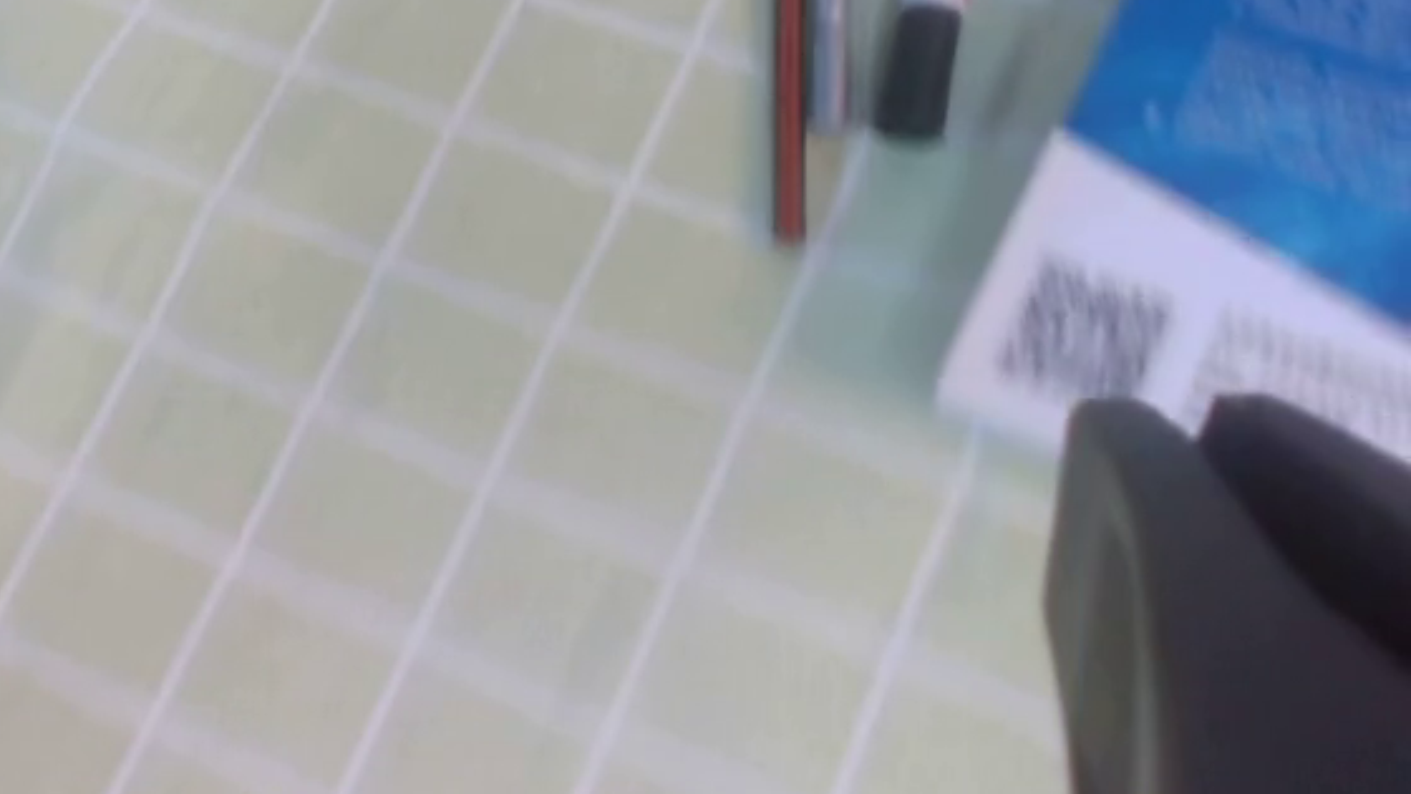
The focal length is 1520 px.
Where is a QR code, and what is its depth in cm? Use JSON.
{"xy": [1089, 331], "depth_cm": 30.2}
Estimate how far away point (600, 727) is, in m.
0.324
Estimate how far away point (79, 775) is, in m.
0.342
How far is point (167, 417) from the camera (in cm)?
36.8
